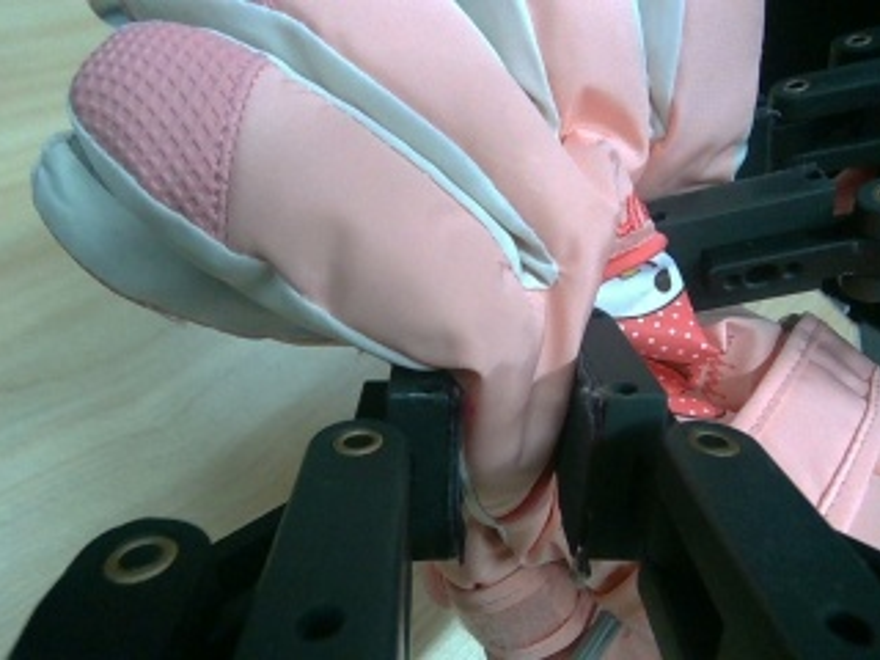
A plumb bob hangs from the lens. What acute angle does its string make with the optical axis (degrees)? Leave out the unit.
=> 34
